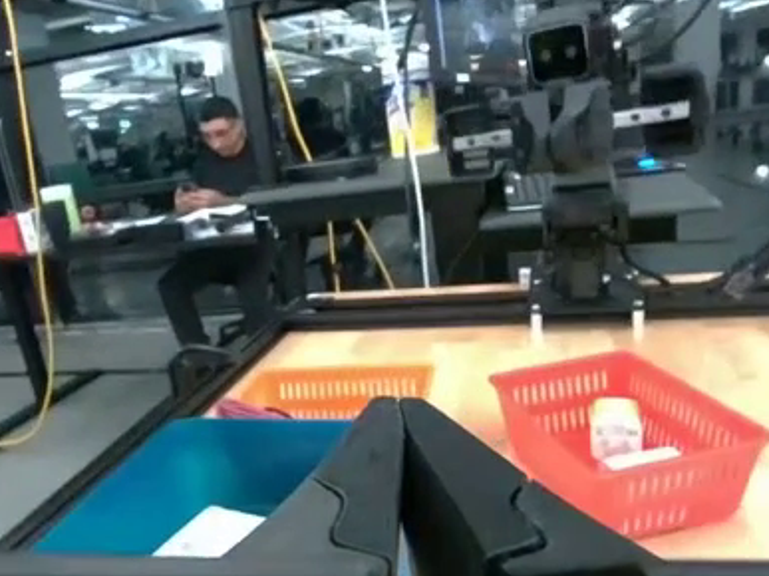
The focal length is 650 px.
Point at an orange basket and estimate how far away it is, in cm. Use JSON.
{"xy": [674, 493], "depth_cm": 35.8}
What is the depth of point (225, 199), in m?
2.623
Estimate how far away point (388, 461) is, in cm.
8.0
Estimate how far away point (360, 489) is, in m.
0.072
